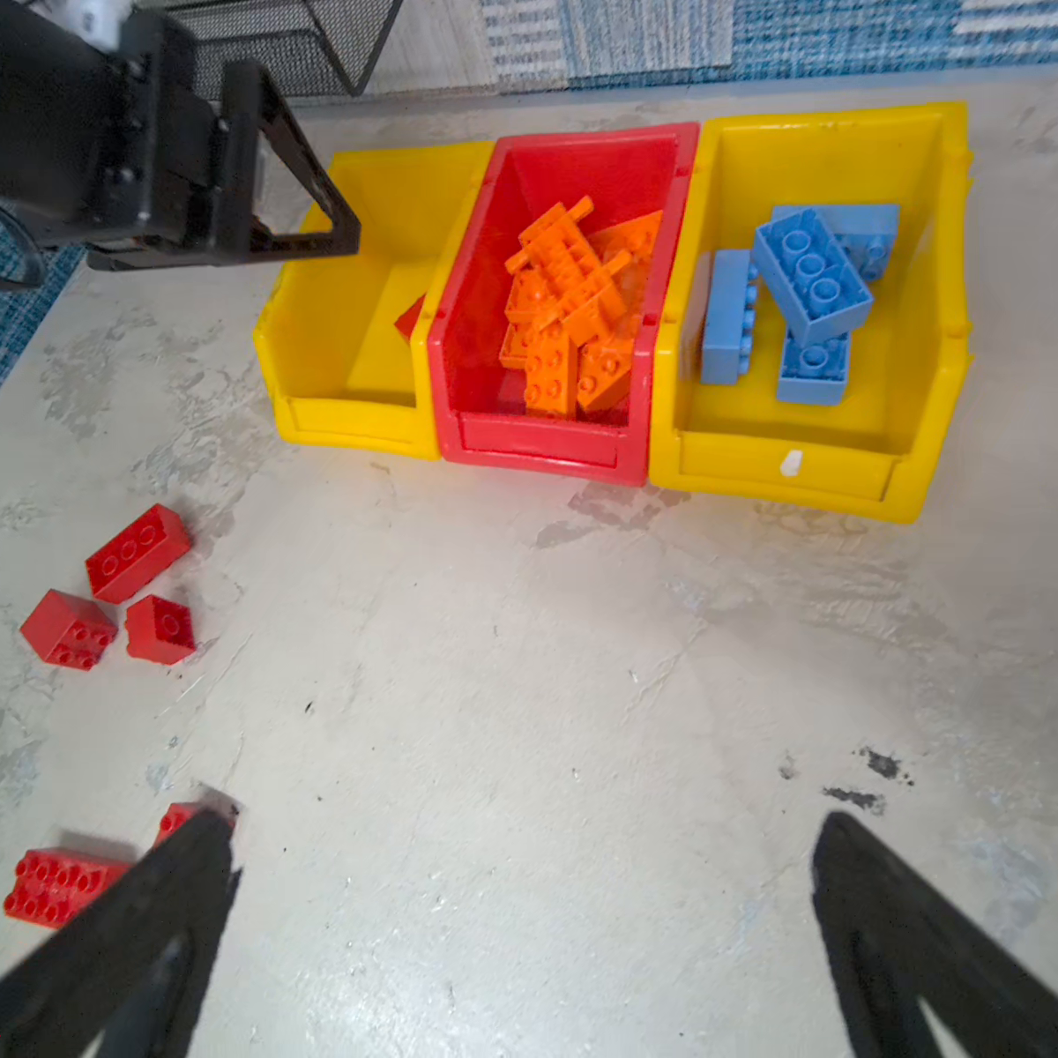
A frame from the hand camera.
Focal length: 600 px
- what's the real distance the small red lego at (152,541) to the yellow bin at (852,457)
[meters]
- Approximately 0.419 m.
- How long is the yellow bin at (852,457) from one end to the other? [meters]
- It comes to about 0.181 m.
- Please compare the small red lego at (152,541) and the yellow bin at (852,457) and say which is nearer to the camera.
- The yellow bin is in front.
